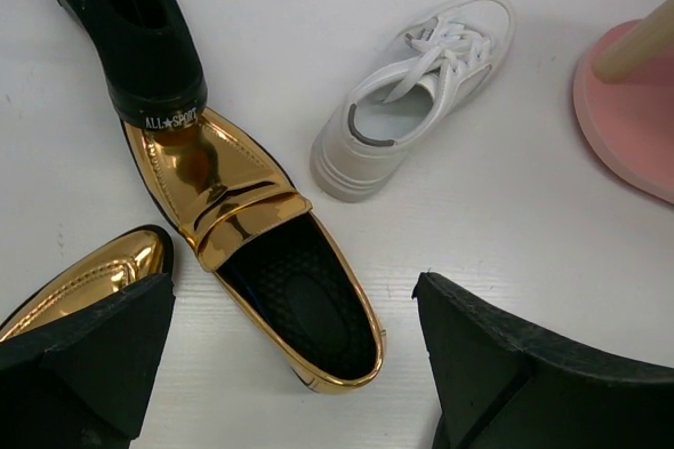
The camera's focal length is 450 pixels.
Taking image rows numbered from the bottom, is the row of the shiny gold pointed shoe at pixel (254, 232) minus the row of the white sneaker positive or negative? Negative.
If this photo were rotated 90 degrees counterclockwise, would the shiny gold pointed shoe be above or below the white sneaker? Below.
If this photo were flipped horizontally, would the white sneaker appear on the right or left side of the gripper? Left.
Treating the image as a 2D array with row 0 at the bottom, is the shiny gold pointed shoe in a lower-numbered row than the white sneaker? Yes.
